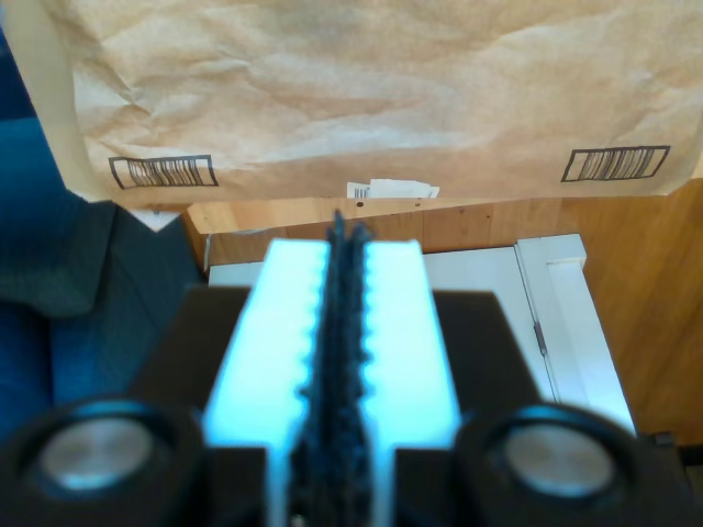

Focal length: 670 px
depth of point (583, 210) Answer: 205.8 cm
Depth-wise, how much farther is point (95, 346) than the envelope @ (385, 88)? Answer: 67.7 cm
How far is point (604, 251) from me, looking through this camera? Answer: 217.4 cm
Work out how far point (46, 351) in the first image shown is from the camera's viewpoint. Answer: 111.3 cm
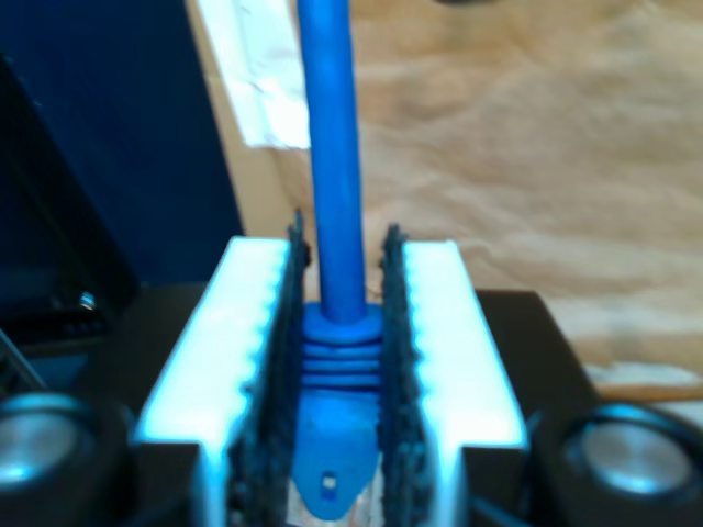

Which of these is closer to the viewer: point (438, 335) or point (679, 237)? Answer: point (438, 335)
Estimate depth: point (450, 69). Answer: 36.2 cm
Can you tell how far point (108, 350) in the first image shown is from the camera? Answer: 121.2 cm
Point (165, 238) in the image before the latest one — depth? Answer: 160.8 cm
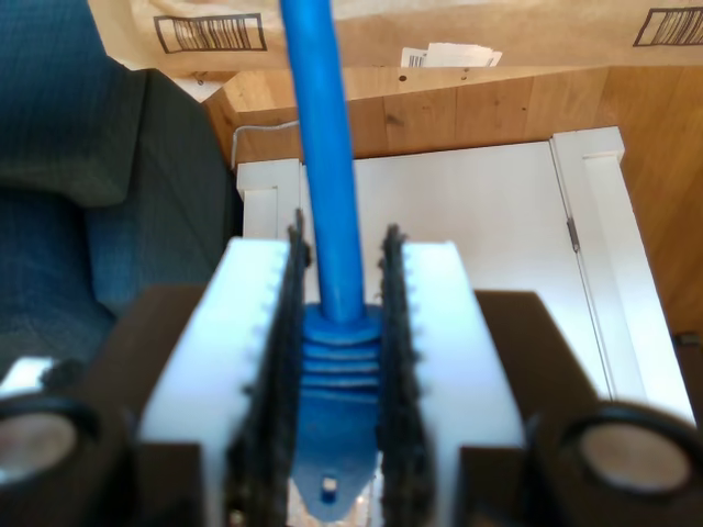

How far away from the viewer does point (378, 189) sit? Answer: 207.1 cm
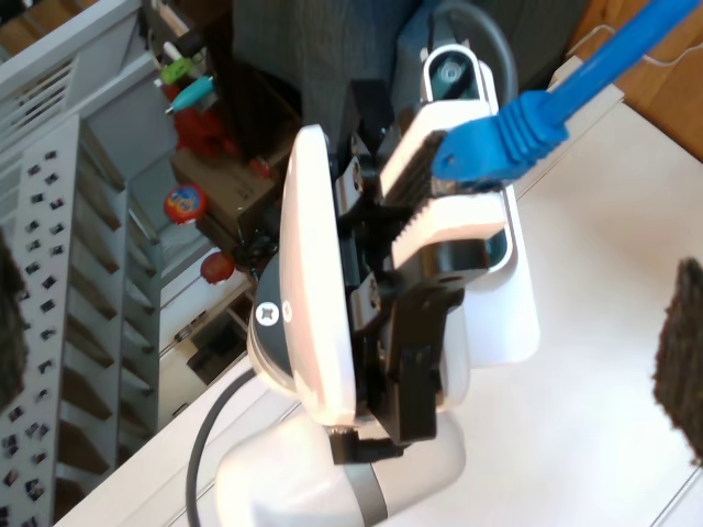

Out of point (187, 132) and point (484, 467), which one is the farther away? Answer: point (187, 132)
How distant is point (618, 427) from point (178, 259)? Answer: 365.0 cm
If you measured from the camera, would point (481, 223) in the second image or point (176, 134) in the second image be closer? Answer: point (481, 223) in the second image
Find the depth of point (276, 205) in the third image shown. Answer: 202.9 cm
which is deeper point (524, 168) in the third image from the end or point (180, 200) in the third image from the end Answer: point (180, 200) in the third image from the end
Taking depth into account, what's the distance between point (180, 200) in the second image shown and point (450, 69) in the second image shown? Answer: 25.1 cm
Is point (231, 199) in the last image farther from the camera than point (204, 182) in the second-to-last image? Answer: yes
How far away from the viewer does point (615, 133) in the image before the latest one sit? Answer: 206.5 cm
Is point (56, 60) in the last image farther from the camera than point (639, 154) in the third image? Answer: yes
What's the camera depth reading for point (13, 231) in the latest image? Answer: 324.4 cm
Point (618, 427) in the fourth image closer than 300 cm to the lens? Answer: yes
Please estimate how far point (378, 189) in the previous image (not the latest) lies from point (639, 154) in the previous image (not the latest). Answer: 84.6 cm
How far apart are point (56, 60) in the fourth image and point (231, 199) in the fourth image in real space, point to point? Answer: 97.5 cm
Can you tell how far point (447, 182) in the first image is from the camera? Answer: 56.2 cm
